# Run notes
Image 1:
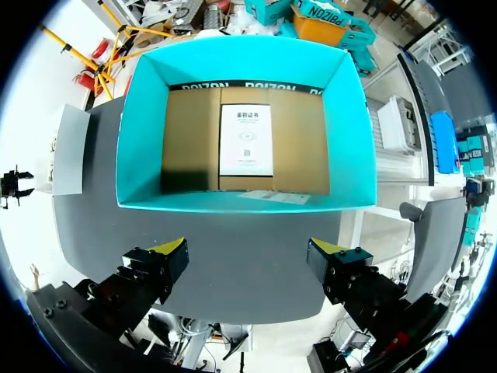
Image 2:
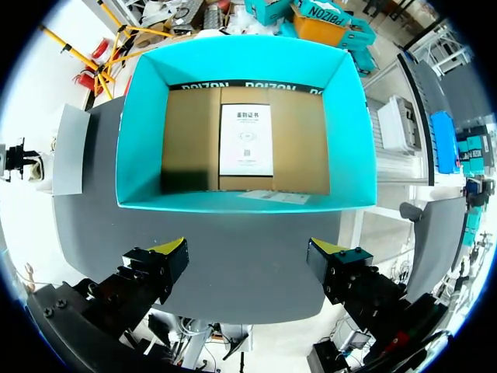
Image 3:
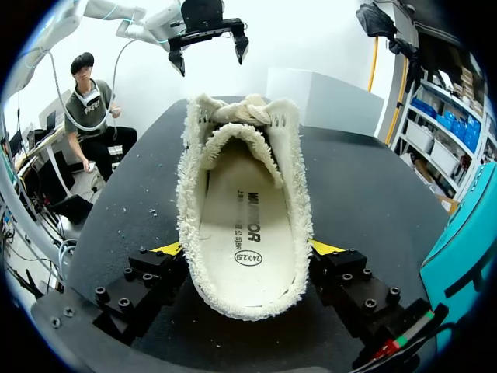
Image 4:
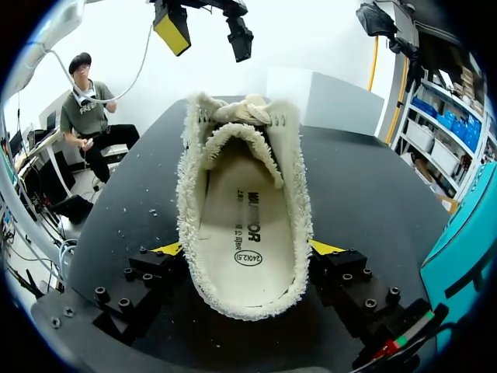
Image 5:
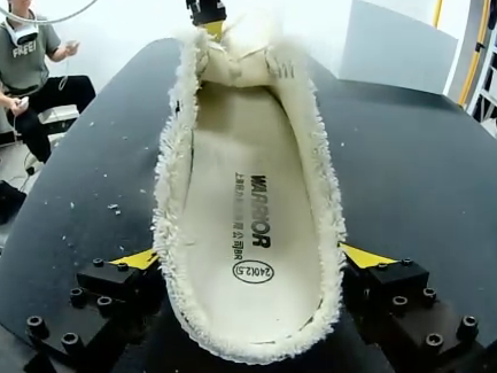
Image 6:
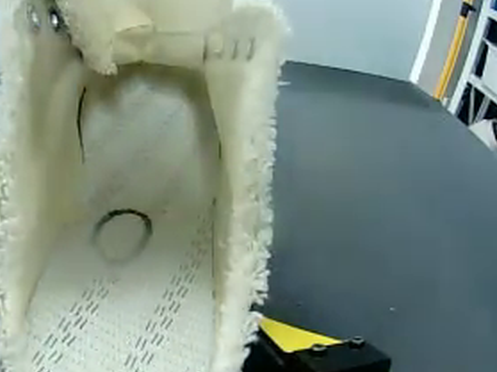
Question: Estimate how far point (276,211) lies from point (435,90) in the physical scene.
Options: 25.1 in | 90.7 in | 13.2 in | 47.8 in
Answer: 90.7 in

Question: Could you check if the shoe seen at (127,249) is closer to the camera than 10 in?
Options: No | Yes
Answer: Yes

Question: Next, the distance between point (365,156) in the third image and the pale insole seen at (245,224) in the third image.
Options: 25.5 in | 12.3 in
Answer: 12.3 in

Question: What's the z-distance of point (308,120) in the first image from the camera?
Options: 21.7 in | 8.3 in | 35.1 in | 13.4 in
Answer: 13.4 in

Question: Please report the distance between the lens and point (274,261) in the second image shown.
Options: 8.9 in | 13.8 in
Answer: 13.8 in

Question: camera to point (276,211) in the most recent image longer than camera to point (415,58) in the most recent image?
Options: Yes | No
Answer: No

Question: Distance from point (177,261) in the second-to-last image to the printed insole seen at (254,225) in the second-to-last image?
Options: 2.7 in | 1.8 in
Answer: 1.8 in

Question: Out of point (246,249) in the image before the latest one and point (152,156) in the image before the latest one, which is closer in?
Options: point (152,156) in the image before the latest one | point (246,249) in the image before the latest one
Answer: point (246,249) in the image before the latest one

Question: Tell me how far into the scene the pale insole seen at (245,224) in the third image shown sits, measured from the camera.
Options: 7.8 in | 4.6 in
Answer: 4.6 in

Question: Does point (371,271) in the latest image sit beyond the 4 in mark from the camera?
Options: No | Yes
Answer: Yes

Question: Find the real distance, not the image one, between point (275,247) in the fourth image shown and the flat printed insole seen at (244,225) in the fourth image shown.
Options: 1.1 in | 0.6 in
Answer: 1.1 in

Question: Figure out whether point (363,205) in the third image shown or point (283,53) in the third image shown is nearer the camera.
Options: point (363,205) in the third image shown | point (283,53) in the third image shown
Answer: point (363,205) in the third image shown

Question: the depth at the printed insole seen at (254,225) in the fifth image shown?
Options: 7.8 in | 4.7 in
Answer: 4.7 in

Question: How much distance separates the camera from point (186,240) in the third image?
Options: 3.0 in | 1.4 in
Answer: 3.0 in

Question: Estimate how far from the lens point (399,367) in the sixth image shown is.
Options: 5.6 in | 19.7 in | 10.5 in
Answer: 5.6 in

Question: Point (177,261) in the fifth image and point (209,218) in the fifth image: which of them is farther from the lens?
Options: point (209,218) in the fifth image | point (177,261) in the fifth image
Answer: point (209,218) in the fifth image

